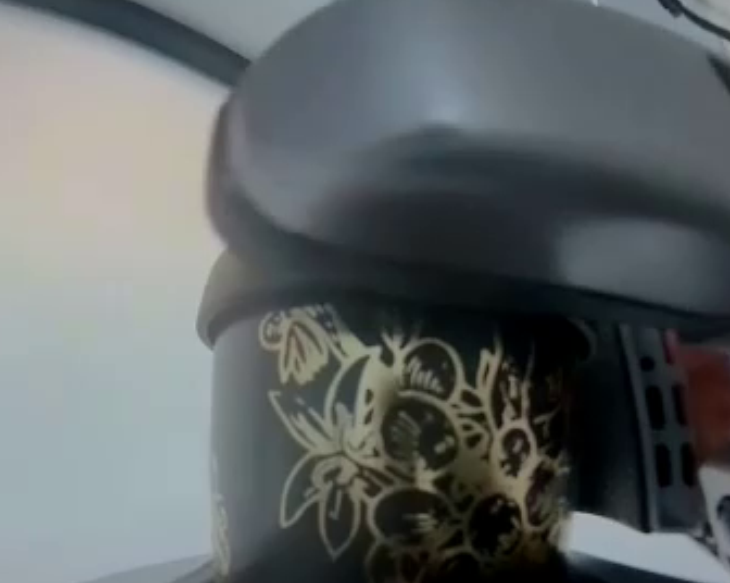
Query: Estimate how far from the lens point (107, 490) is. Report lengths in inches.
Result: 18.7 inches
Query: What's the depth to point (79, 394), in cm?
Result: 49.7 centimeters
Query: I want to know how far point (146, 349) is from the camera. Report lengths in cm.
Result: 62.0 centimeters
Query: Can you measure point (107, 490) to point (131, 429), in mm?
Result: 135 millimeters
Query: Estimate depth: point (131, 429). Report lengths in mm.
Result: 551 millimeters
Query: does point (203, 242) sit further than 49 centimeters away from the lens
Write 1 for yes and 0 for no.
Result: 1
